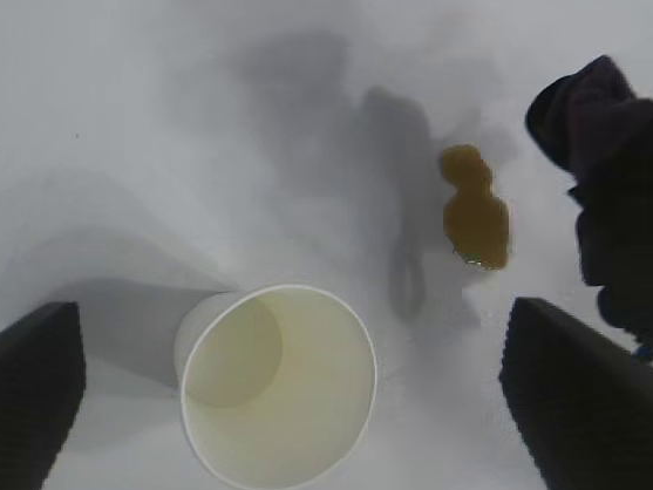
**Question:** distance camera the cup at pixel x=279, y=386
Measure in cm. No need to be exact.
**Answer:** ~27 cm

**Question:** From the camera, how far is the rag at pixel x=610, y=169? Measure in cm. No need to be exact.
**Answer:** ~20 cm

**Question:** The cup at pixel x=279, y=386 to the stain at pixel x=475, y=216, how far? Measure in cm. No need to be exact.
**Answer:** ~13 cm

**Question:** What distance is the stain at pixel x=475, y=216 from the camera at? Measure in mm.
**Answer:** ~316 mm

